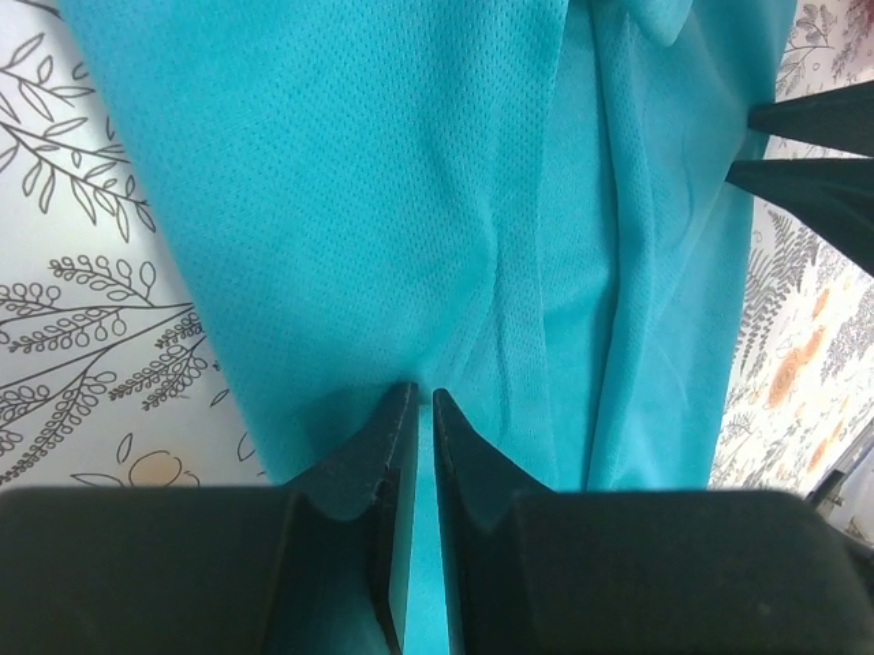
If I'm looking through this camera, how far away is the teal cloth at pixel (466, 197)? Tell me briefly.
The teal cloth sits about 13.5cm away.
pointing line of jaws within 2cm of the teal cloth
No.
